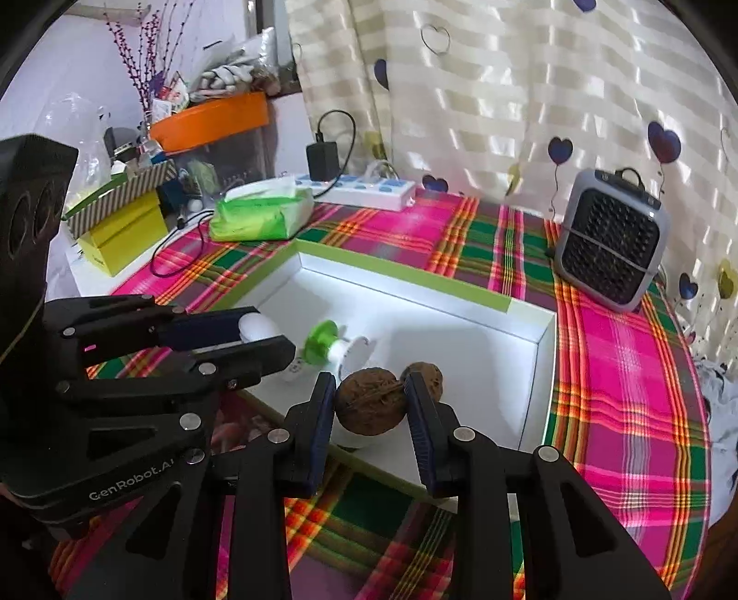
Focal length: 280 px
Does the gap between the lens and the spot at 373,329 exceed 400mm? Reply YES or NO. NO.
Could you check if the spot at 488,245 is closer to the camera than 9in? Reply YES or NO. NO.
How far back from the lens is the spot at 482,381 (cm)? About 18cm.
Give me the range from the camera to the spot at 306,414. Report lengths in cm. It's roughly 9cm from the lens.
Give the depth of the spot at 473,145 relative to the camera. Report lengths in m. Looks like 0.36m.
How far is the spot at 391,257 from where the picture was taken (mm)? That's 299mm.
